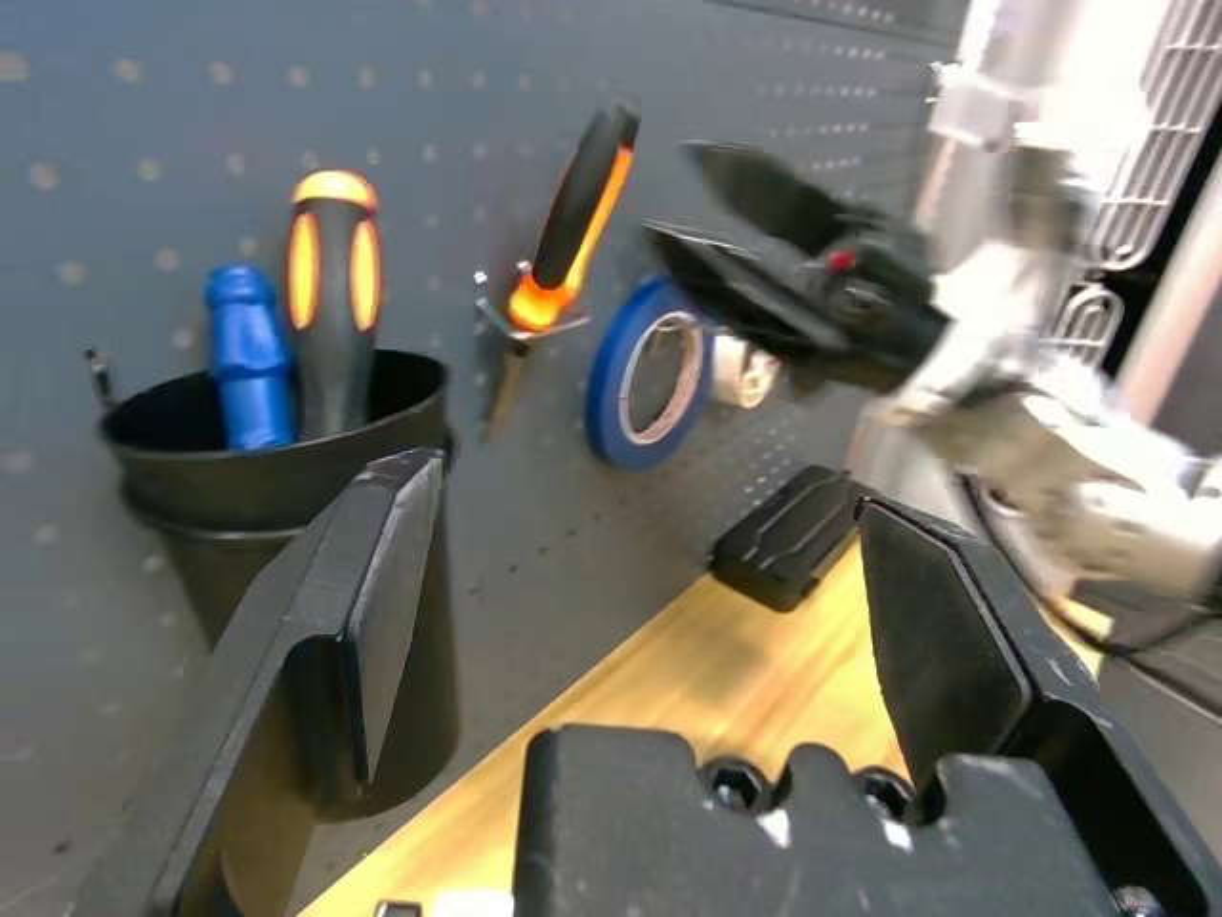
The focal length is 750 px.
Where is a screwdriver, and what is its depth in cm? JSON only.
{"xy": [333, 239], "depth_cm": 22.2}
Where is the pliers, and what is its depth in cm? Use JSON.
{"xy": [850, 319], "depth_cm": 31.0}
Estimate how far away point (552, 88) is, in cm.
31.2
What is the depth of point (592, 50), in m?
0.323
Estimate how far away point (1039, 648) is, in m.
0.086
